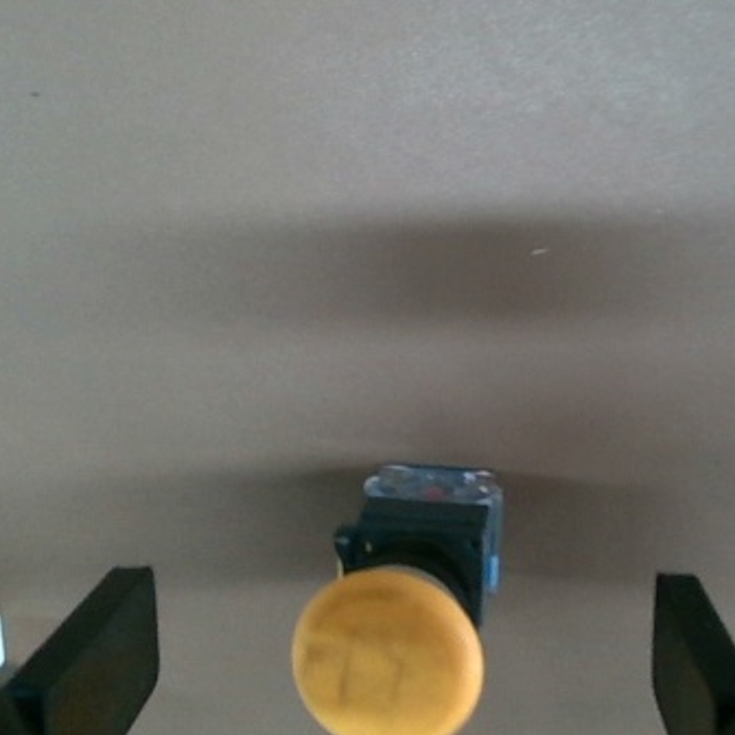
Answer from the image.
relative position of the yellow button wrt fingertips in gripper coords
Report lengths in centimetres. No need to be exact.
Left by 1 centimetre, then down by 1 centimetre, then back by 0 centimetres
